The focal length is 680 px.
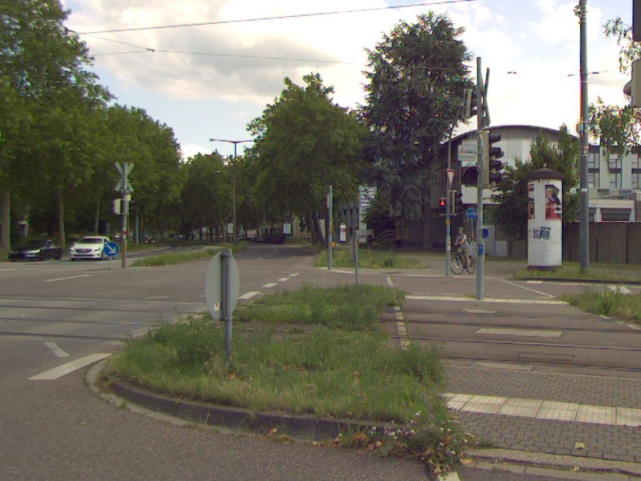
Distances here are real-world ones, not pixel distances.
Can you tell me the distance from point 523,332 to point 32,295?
11.0 meters

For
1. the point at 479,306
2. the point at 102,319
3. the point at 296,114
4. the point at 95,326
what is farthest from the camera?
the point at 296,114

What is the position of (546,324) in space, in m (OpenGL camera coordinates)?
(3.56, -1.28, -10.40)

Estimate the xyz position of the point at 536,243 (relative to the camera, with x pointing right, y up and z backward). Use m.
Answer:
(9.15, -0.14, -27.93)

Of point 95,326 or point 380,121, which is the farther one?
point 380,121

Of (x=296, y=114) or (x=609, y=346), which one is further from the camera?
(x=296, y=114)

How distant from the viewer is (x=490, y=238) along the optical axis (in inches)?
1894

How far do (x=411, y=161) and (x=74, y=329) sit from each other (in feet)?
168

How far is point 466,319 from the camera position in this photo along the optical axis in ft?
36.2

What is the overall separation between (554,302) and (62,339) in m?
8.83

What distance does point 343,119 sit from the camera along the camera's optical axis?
48592 mm

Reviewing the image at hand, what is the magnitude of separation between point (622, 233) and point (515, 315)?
2858cm

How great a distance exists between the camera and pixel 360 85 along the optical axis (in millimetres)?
52134

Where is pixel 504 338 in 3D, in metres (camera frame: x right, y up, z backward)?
(2.48, -1.27, -8.96)

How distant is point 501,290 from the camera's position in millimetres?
15191

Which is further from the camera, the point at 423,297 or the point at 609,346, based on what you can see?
the point at 423,297

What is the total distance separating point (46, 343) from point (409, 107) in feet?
150

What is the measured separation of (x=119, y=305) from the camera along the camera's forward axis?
13.4 m

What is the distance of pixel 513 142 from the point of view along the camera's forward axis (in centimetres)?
5071

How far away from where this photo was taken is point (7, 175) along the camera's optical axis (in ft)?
164

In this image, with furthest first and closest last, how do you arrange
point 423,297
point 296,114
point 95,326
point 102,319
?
point 296,114, point 423,297, point 102,319, point 95,326

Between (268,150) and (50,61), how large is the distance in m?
18.1

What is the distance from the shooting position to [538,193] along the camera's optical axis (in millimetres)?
27887
